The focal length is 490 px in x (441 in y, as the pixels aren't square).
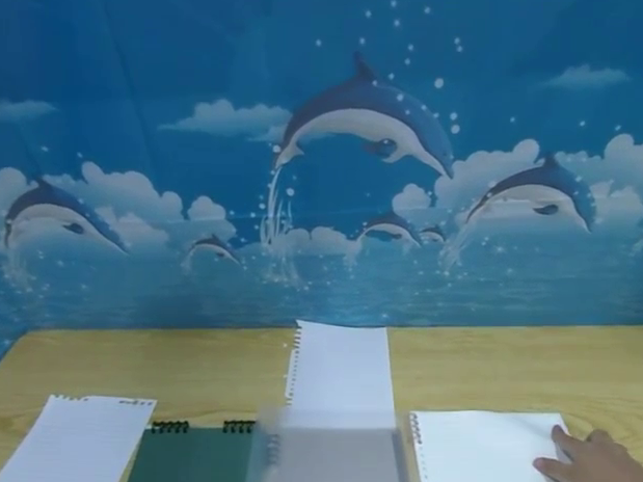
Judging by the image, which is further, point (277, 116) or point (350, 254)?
point (350, 254)

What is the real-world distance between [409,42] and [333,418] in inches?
17.97

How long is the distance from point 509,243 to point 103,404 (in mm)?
570

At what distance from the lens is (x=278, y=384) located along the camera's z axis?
638mm

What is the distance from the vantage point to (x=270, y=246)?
63.9cm

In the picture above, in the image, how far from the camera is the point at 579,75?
516 mm

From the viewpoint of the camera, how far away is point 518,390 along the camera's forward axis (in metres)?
0.623

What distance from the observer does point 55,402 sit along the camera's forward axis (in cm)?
60.8

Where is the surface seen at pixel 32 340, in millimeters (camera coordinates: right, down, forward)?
(-440, 166, 727)

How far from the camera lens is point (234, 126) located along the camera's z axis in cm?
53.2

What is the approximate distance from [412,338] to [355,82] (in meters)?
0.405

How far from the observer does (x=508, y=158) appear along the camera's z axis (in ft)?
1.873

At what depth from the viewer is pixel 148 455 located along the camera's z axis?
0.536m

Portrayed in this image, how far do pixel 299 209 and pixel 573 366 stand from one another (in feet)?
1.443

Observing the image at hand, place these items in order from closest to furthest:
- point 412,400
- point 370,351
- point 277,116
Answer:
point 277,116, point 412,400, point 370,351

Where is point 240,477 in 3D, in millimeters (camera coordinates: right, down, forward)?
(-88, 282, 503)

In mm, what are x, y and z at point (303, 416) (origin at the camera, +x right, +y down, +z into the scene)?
(-22, 238, 582)

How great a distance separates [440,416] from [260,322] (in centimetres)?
30.6

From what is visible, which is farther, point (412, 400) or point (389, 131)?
point (412, 400)

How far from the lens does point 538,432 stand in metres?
0.555

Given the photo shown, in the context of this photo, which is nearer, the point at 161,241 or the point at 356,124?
the point at 356,124

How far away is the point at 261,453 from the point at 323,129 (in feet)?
1.319

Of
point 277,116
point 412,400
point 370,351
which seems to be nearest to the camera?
point 277,116
